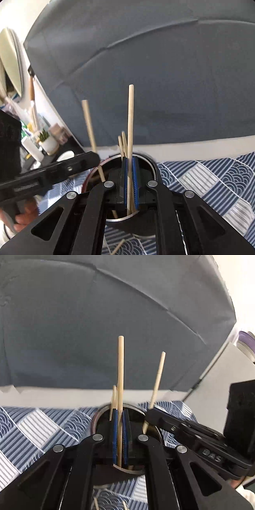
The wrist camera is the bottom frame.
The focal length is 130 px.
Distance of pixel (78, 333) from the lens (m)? 0.238 m
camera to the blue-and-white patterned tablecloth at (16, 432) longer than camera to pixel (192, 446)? Yes
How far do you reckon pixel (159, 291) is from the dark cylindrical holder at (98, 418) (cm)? 29.6 cm
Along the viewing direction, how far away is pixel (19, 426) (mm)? 187 mm
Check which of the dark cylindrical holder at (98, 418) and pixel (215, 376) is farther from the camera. Pixel (215, 376)
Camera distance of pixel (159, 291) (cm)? 23.5 cm
